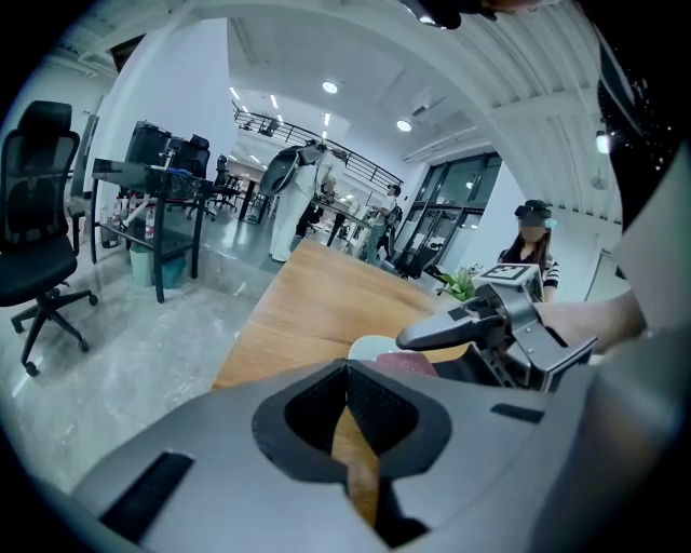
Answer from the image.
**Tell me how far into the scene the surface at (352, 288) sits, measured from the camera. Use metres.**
0.456m

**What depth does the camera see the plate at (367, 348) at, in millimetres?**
221mm

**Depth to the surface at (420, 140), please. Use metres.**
4.609m

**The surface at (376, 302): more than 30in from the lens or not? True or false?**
false

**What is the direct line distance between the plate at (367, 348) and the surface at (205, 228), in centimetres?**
252.3cm

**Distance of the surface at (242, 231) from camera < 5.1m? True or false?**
true

